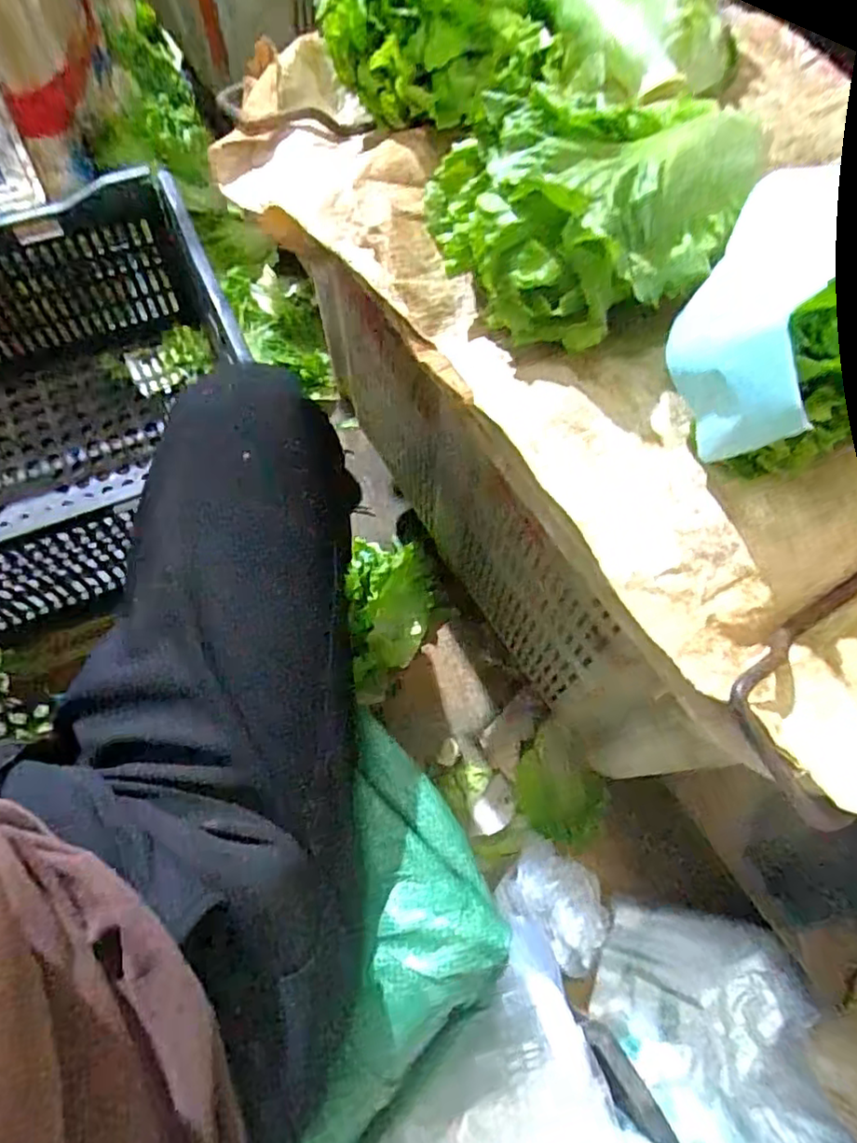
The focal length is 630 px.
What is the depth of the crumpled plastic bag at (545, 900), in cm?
67.2
